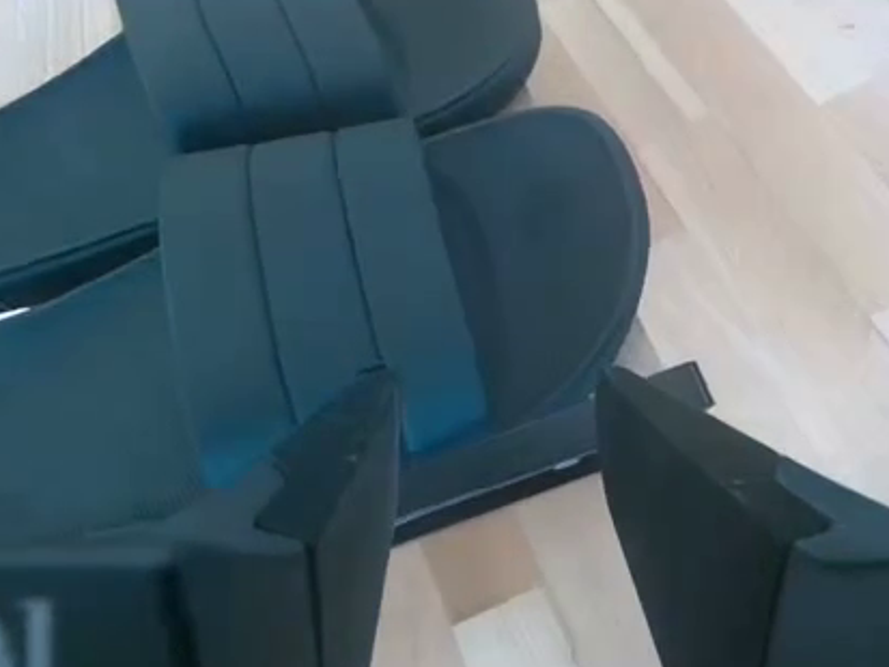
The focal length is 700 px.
- Using the usual image convention with the origin at the top-left corner, which has a greater row index: the black slide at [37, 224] or the textured footbed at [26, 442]?
= the textured footbed
- To keep a napkin apart from the black slide, which side of the photo, left or right, should it be placed on?
= right
- A gripper heading camera-right to come level with the textured footbed halts here. Which error is this, overshot or stopped short?
= overshot
- Rotating the picture 90 degrees counterclockwise, which would sit farther right, the textured footbed or the black slide?
= the textured footbed
- If someone blew on the black slide from the side facing the middle of the photo, which way would it drift in the image, left or right?
= left
- To slide the textured footbed toward the centre of the photo, which side of it should you push on, right or left?
= left
